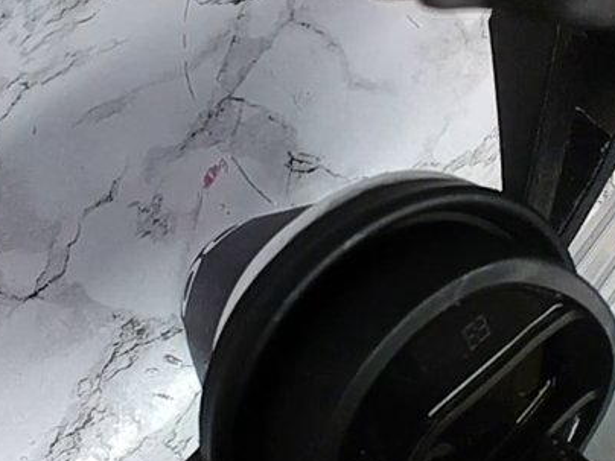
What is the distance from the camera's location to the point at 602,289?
0.281 m

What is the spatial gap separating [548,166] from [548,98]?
18mm

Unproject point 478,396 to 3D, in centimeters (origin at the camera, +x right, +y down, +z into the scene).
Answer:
(2.8, 2.8, 7.9)

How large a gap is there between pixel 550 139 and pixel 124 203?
13.9 centimetres

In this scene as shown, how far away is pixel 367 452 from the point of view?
7.6 cm

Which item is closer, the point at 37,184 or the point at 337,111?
the point at 37,184

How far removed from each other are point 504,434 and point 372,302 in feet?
0.148

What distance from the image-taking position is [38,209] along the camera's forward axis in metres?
0.164

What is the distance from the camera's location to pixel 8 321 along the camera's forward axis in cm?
16.1

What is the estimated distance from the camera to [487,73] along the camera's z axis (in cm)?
23.2

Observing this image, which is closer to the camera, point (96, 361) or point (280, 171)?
point (96, 361)

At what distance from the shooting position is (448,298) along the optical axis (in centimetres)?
7.0

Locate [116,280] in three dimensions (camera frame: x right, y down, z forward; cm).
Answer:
(-6.8, 1.8, 17.5)

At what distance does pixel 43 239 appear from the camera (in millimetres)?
165

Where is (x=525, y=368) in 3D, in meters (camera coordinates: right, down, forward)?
(0.041, 0.027, 0.090)

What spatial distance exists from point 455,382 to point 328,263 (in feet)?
0.094

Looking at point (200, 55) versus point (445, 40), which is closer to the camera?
point (200, 55)

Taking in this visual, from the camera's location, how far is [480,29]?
0.228m

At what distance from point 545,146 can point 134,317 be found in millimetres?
146

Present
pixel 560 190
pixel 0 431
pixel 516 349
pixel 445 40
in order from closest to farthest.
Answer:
pixel 516 349 → pixel 560 190 → pixel 0 431 → pixel 445 40

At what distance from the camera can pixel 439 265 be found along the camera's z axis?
0.243 ft

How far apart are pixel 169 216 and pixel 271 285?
11.6cm

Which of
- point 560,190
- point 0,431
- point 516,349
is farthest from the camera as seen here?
point 0,431
